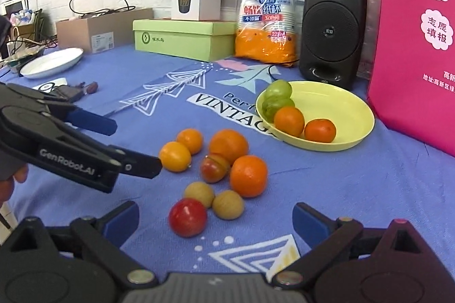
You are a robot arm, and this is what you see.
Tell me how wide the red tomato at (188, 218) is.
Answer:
3.0 centimeters
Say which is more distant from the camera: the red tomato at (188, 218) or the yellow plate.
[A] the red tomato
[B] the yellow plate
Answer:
[B] the yellow plate
